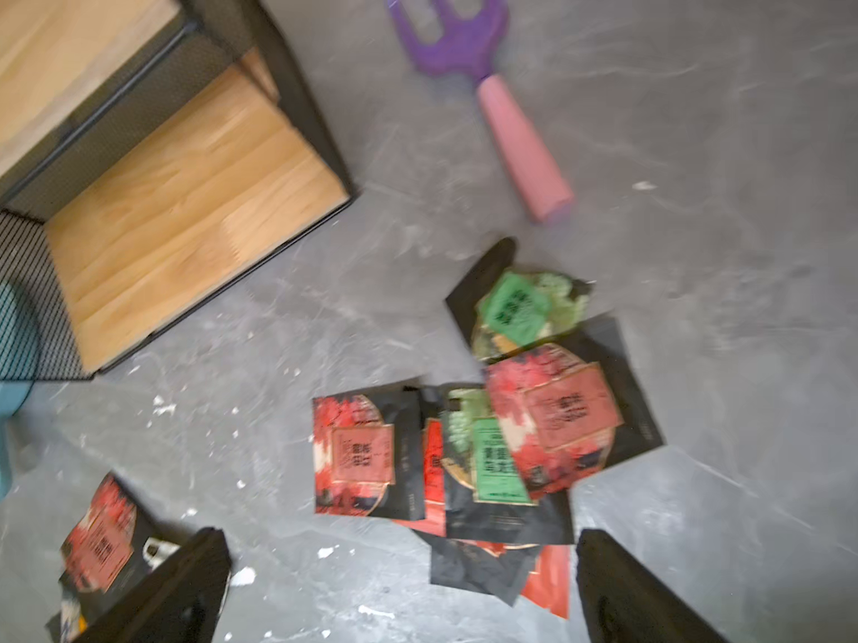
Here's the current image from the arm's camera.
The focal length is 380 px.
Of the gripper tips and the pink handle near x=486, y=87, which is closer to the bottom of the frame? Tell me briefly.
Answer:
The gripper tips are nearer the bottom of the frame than the pink handle near x=486, y=87.
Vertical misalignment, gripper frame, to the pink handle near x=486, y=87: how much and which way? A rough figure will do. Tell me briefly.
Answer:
Roughly 5 inches up.
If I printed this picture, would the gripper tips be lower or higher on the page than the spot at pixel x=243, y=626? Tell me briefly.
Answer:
In the picture, the gripper tips appear higher than the spot at pixel x=243, y=626.
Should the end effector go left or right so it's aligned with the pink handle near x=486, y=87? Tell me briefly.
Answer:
I'd say right.
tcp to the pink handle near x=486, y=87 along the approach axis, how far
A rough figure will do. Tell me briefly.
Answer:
Looks like 9 inches.
